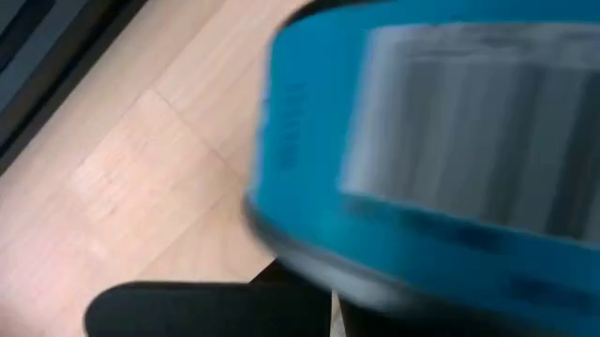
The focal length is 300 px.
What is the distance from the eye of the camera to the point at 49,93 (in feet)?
0.349

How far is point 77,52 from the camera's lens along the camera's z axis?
102 millimetres

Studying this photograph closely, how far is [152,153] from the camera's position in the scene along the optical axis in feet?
0.368

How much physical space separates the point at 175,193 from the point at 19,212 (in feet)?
0.222

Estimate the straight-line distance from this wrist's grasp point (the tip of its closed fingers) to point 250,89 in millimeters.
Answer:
55

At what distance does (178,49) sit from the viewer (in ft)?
0.338

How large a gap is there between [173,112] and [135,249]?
5.8 centimetres

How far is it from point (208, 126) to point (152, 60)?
2.9 centimetres

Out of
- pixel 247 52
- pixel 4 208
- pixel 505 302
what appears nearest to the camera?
pixel 505 302

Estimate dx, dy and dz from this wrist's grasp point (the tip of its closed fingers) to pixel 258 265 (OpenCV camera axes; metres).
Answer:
(-0.027, 0.018, 0.010)

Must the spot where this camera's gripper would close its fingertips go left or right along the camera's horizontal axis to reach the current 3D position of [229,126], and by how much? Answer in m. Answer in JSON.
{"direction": "left", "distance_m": 0.036}

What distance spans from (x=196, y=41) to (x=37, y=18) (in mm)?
46

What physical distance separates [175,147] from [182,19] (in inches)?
1.73

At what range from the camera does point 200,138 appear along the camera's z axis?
0.359ft

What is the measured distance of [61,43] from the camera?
9.6 cm

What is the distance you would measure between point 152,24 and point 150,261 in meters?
0.089

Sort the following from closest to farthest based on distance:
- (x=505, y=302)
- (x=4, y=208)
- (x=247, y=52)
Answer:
(x=505, y=302), (x=247, y=52), (x=4, y=208)

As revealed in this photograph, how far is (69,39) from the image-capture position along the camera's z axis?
9.7 centimetres

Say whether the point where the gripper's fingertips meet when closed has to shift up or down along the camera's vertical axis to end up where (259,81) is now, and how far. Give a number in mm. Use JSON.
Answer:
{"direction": "up", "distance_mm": 50}

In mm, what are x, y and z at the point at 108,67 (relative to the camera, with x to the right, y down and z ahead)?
(-69, -37, 106)

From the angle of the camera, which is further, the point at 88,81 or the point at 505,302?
the point at 88,81

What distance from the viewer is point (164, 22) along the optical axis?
3.99 inches

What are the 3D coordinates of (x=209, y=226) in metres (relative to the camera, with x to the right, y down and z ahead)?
(-0.036, 0.021, 0.117)

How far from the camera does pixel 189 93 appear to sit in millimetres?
106

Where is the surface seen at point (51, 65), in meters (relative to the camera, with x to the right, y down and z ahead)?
(-0.083, -0.035, 0.099)

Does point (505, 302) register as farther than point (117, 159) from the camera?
No
